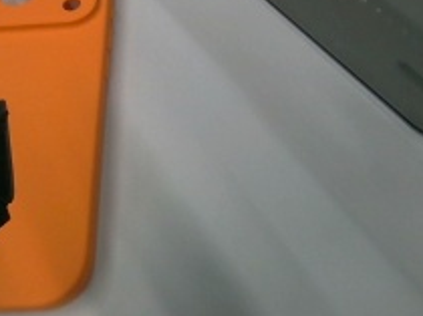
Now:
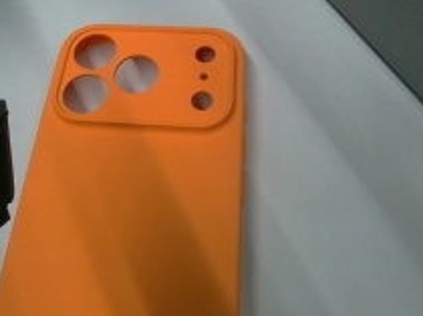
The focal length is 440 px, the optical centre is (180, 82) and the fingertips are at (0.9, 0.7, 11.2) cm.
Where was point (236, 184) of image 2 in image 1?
[98, 60]
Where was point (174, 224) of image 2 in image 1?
[45, 103]
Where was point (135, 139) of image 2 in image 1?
[15, 38]
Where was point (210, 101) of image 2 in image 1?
[78, 4]
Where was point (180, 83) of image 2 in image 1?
out of view
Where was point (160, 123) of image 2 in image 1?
[35, 23]
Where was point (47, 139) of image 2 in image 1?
out of view
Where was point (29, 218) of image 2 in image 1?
out of view
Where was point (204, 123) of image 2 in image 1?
[72, 19]
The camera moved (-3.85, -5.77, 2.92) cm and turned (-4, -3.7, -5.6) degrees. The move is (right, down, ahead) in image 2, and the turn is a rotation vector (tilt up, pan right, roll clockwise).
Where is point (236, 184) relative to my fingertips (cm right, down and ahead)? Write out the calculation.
In image 1: (98, 60)
Lens distortion: small
Corrected for the turn = (98, 60) rotated by (4, 3.7, 5.6) degrees = (131, 23)
Disparity in y = 23 - 184 = -161 px
Pixels from centre = 23 - 82 = -59 px
Depth = (focal length × move down - pixels from centre × move ahead) / disparity = (440 × (-5.77) - (-59) × 2.92) / (-161) = (-2538.8 - (-172.28)) / (-161) = -2366.52 / (-161) = 14.7 cm
Right of the camera = (x - centre x) × depth / focal length = (236 - 180) × 14.7 / 440 = 1.9 cm
Down from the camera = (y - centre y) × depth / focal length = (184 - 82) × 14.7 / 440 = 3.4 cm
Offset = (right, down, depth) - fingertips = (1.9, 3.4, 14.7) - (0.9, 0.7, 11.2) = (1.0, 2.7, 3.5) cm
Between the fingers? no
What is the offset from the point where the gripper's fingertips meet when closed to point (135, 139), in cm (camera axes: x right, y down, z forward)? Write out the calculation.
In image 1: (15, 38)
Lens distortion: small
Corrected for the turn = (15, 38) rotated by (4, 3.7, 5.6) degrees = (52, -6)
Disparity in y = -6 - 139 = -145 px
Pixels from centre = -6 - 82 = -88 px
Depth = (focal length × move down - pixels from centre × move ahead) / disparity = (440 × (-5.77) - (-88) × 2.92) / (-145) = (-2538.8 - (-256.96)) / (-145) = -2281.84 / (-145) = 15.7 cm
Right of the camera = (x - centre x) × depth / focal length = (135 - 180) × 15.7 / 440 = -1.6 cm
Down from the camera = (y - centre y) × depth / focal length = (139 - 82) × 15.7 / 440 = 2.0 cm
Offset = (right, down, depth) - fingertips = (-1.6, 2.0, 15.7) - (0.9, 0.7, 11.2) = (-2.5, 1.3, 4.5) cm
Between the fingers? no
